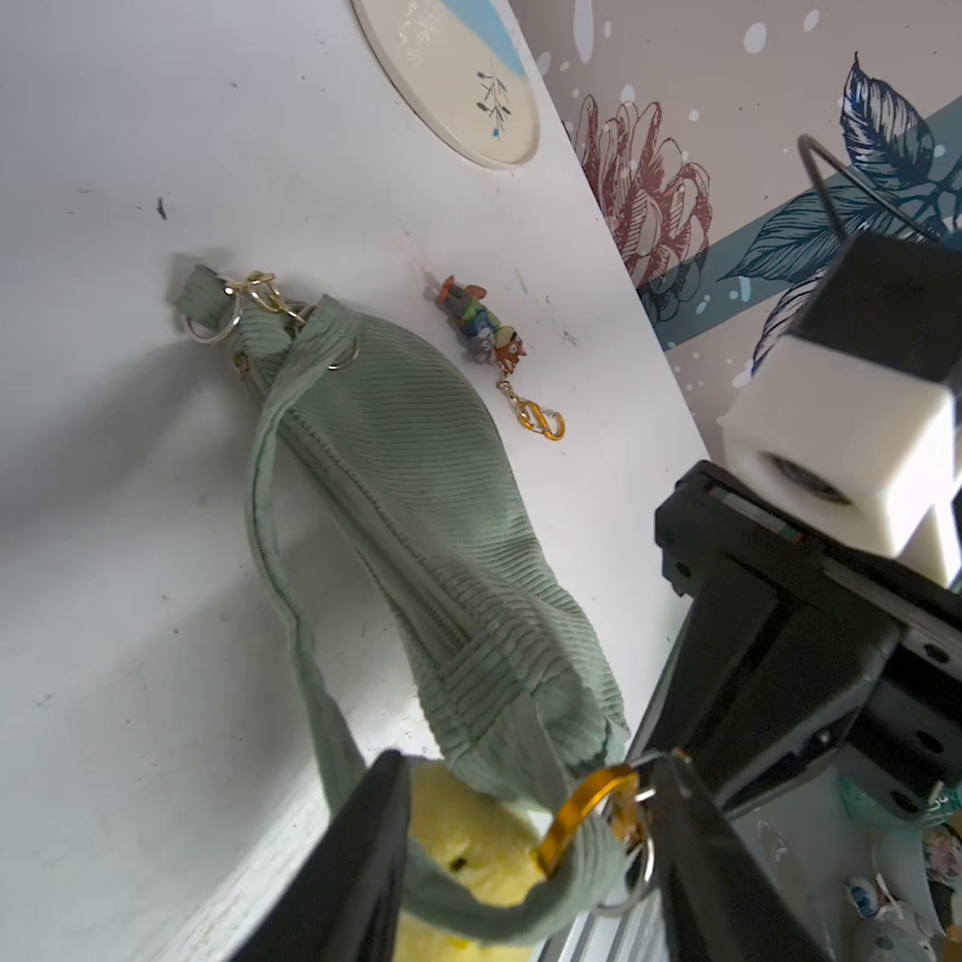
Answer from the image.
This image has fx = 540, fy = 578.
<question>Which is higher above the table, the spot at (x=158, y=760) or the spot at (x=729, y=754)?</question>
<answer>the spot at (x=729, y=754)</answer>
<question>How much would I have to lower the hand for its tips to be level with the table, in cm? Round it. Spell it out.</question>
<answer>nineteen centimetres</answer>
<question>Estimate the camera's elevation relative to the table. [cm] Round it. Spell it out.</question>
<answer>twenty-six centimetres</answer>
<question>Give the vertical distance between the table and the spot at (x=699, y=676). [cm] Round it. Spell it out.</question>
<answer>nineteen centimetres</answer>
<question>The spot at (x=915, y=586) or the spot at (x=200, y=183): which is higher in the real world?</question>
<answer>the spot at (x=915, y=586)</answer>
